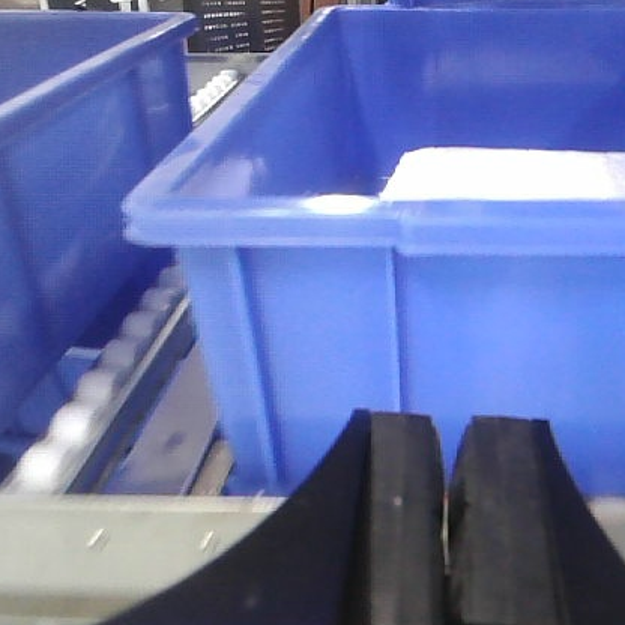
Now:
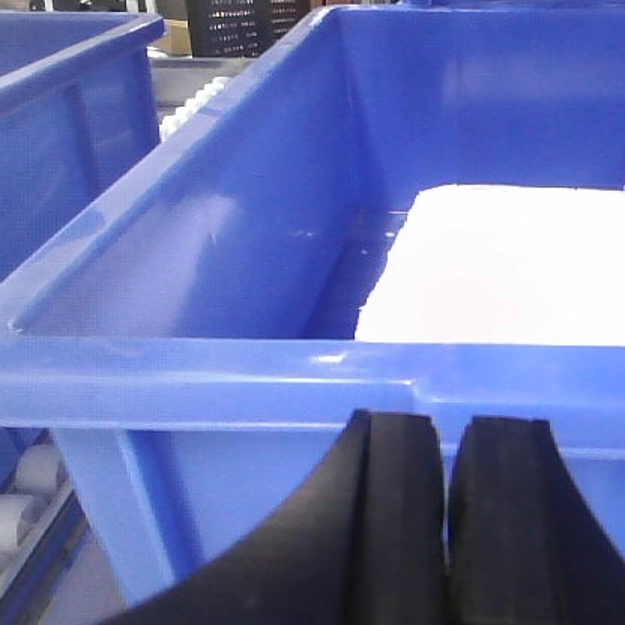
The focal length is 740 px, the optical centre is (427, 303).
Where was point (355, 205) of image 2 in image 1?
[352, 170]
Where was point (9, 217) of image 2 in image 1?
[92, 167]
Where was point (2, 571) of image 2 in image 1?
[107, 410]
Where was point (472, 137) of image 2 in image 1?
[448, 113]
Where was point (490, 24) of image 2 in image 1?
[461, 21]
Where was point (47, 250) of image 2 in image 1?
[171, 158]
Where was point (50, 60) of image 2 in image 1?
[118, 49]
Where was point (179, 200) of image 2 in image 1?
[240, 138]
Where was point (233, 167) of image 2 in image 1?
[269, 122]
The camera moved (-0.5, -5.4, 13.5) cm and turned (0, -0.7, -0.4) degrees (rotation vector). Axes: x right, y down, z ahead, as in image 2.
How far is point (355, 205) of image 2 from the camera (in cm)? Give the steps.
Same point in image 1: (352, 170)
Lens distortion: small
Corrected for the turn = (352, 170) rotated by (0, 0.7, 0.4) degrees = (362, 170)
Disparity in y = 170 - 205 = -35 px
Pixels from centre = 170 - 303 = -133 px
Depth = (focal length · move down - pixels from centre · move ahead) / disparity = (740 · (-5.4) - (-133) · 13.5) / (-35) = (-3996 - (-1795.5)) / (-35) = -2200.5 / (-35) = 62.9 cm
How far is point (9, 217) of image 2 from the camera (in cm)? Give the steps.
Same point in image 1: (92, 167)
Lens distortion: small
Corrected for the turn = (92, 167) rotated by (0, 0.7, 0.4) degrees = (104, 165)
Disparity in x = 104 - 9 = 95 px
Pixels from centre = 104 - 427 = -323 px
Depth = (focal length · move right - pixels from centre · move ahead) / disparity = (740 · (-0.5) - (-323) · 13.5) / 95 = (-370 - (-4360.5)) / 95 = 3990.5 / 95 = 42.0 cm
